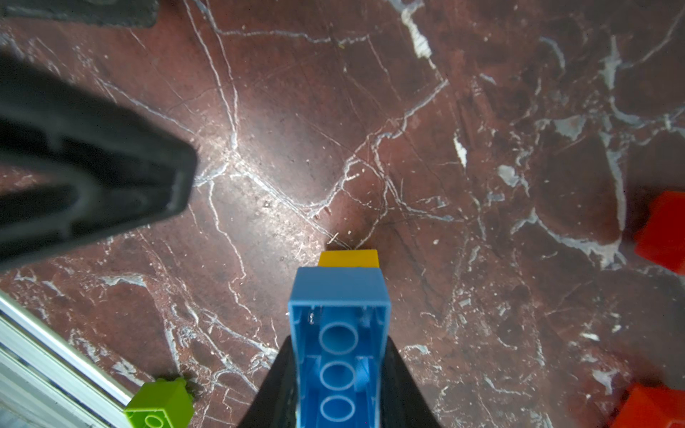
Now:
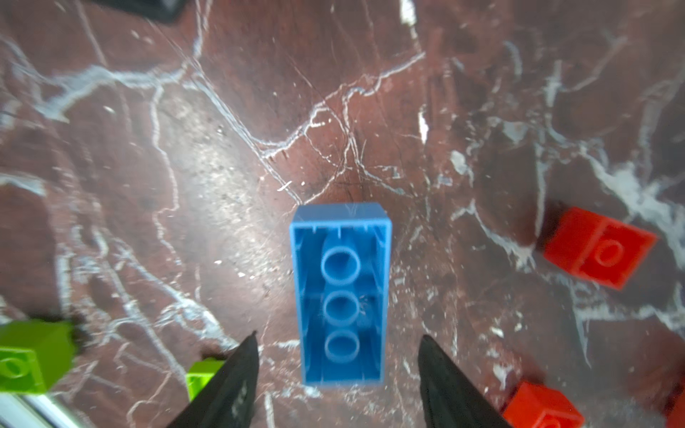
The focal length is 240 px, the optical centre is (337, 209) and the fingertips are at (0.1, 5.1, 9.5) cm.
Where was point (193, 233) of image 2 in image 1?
[262, 293]
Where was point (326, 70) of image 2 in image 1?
[350, 126]
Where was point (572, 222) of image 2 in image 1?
[667, 208]
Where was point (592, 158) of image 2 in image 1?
[680, 129]
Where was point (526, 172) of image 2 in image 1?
[594, 165]
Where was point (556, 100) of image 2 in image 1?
[617, 80]
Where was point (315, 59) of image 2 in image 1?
[337, 119]
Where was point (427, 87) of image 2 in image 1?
[457, 111]
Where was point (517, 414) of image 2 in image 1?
[633, 421]
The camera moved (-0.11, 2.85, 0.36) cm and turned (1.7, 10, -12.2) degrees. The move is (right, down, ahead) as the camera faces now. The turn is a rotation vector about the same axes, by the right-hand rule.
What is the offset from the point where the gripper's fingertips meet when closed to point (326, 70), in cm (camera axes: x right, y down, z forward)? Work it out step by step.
Same point in image 1: (350, 126)
Lens distortion: small
Without the rotation = (350, 126) rotated by (-1.7, -10, 12.2) degrees = (325, 134)
Shift in y = 134 − 70 = 64 px
Pixels from centre = 134 − 209 = -75 px
Depth = (focal length × move down − pixels from centre × move ahead) / shift = (240 × 2.85 − (-75) × 0.36) / 64 = (684 − (-27)) / 64 = 711 / 64 = 11.1 cm
Right of the camera ≈ -0.5 cm
Down from the camera ≈ -6.0 cm
Offset = (right, down, depth) − fingertips = (-0.5, -6.0, 11.1) − (0.1, 5.1, 9.5) = (-0.6, -11.1, 1.6) cm
Would the fingertips close on that exact spot? no
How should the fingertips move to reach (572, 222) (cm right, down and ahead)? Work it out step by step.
Same point in image 1: (667, 208)
Lens distortion: small
Without the rotation = (667, 208) rotated by (-1.7, -10, 12.2) degrees = (563, 268)
Shift in y = 268 − 222 = 46 px
Pixels from centre = 268 − 209 = 59 px
Depth = (focal length × move down − pixels from centre × move ahead) / shift = (240 × 2.85 − 59 × 0.36) / 46 = (684 − 21.24) / 46 = 662.76 / 46 = 14.4 cm
Right of the camera = (x − centre x) × depth / focal length = (572 − 337) × 14.4 / 240 = 14.1 cm
Down from the camera = (y − centre y) × depth / focal length = (222 − 209) × 14.4 / 240 = 0.8 cm
Offset = (right, down, depth) − fingertips = (14.1, 0.8, 14.4) − (0.1, 5.1, 9.5) = (14.0, -4.3, 4.9) cm
Would the fingertips close on that exact spot? no
